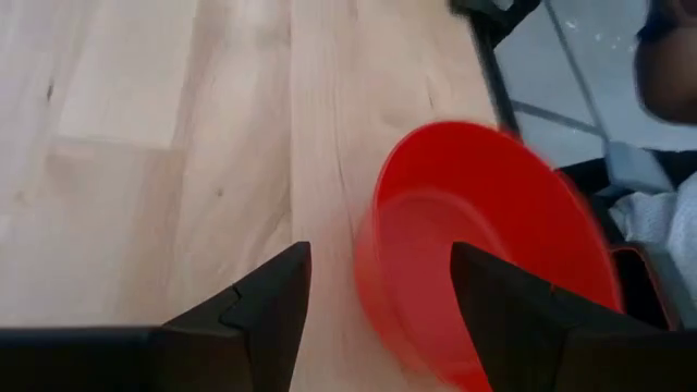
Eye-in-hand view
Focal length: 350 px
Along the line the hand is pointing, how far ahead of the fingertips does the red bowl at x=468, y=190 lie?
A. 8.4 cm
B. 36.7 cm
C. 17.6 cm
A. 8.4 cm

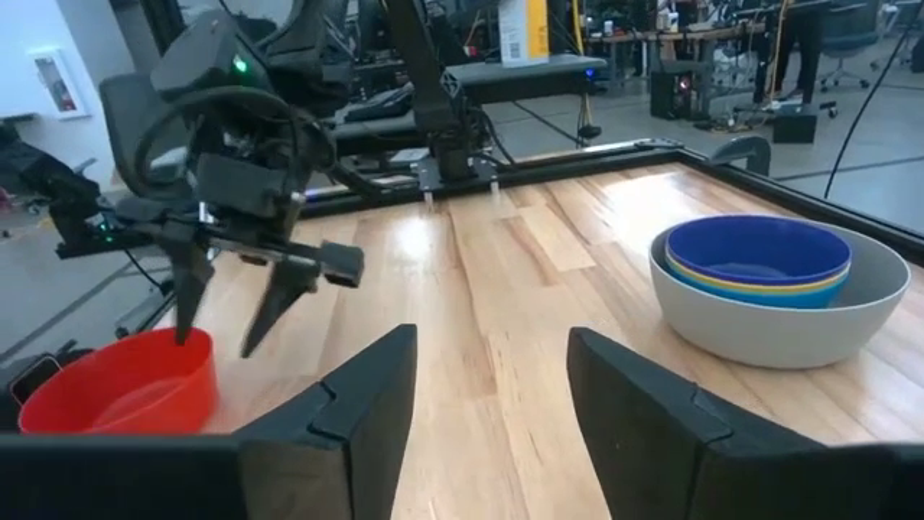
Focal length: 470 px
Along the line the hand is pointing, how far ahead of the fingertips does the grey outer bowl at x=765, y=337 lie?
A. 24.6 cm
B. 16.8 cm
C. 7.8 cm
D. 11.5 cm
B. 16.8 cm

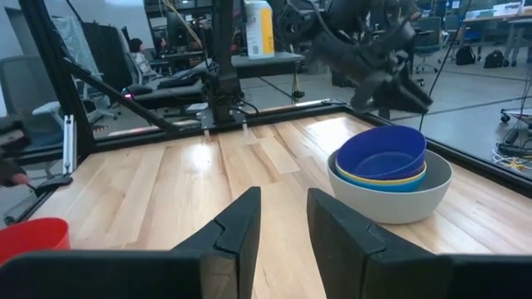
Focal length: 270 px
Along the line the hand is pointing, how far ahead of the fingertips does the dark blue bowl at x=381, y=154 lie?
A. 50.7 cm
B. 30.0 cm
B. 30.0 cm

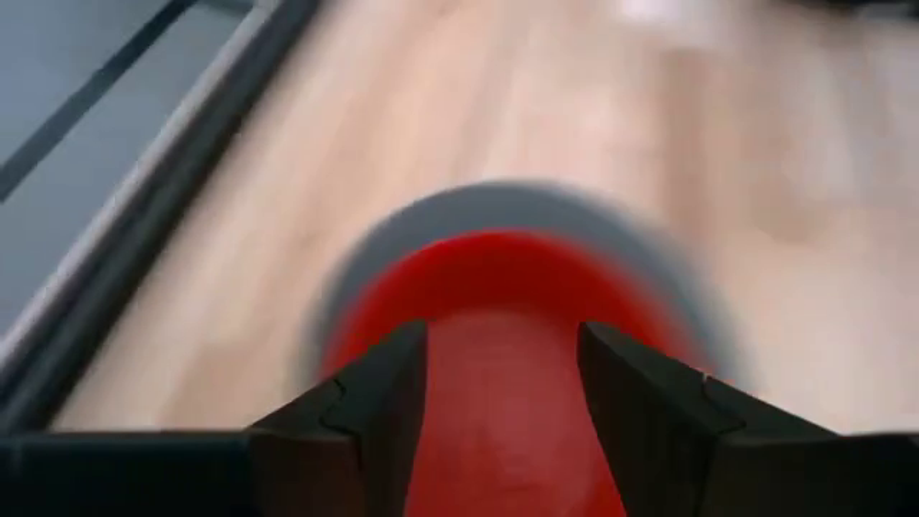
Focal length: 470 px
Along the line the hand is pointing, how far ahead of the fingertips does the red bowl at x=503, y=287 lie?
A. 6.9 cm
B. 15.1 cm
A. 6.9 cm

